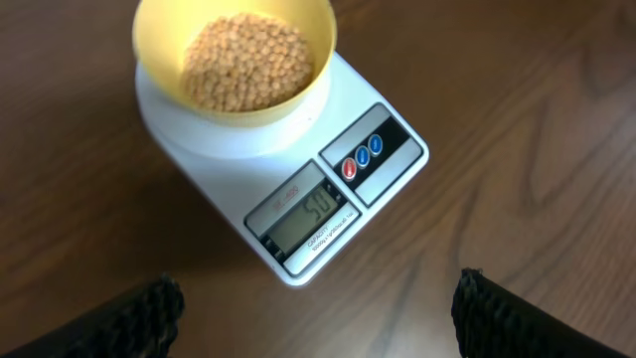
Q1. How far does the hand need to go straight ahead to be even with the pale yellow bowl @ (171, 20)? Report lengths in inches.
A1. 6.5 inches

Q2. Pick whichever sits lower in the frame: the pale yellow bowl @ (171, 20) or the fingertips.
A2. the fingertips

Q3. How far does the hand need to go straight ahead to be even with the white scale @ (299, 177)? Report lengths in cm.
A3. 14.1 centimeters

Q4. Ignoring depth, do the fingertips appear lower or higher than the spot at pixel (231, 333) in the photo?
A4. higher

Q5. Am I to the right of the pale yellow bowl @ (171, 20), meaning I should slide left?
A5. yes

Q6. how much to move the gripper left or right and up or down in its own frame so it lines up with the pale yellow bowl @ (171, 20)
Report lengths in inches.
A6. left 3.9 inches, up 2.9 inches

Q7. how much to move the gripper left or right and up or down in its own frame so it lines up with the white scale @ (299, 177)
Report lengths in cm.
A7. left 1.5 centimeters, down 3.0 centimeters

